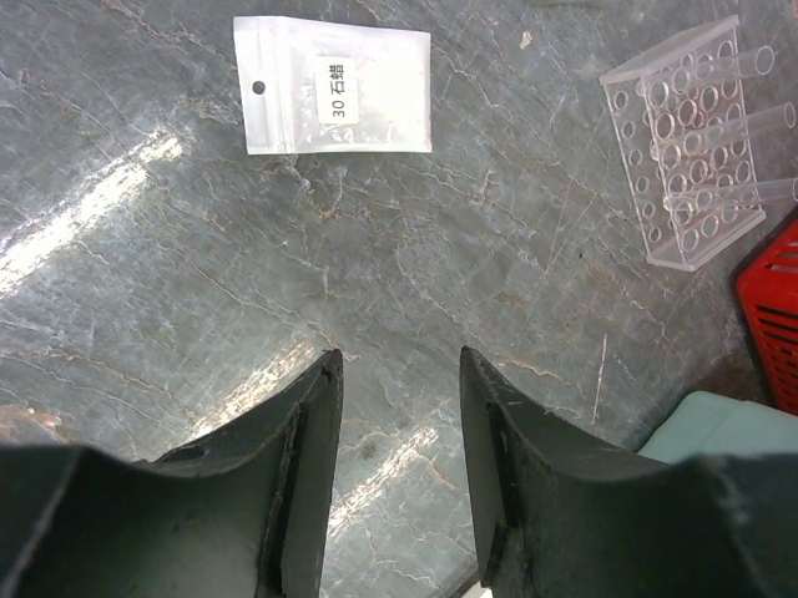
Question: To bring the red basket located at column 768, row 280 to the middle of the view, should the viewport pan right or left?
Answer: Right

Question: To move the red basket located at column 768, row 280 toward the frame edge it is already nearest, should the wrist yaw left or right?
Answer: Left

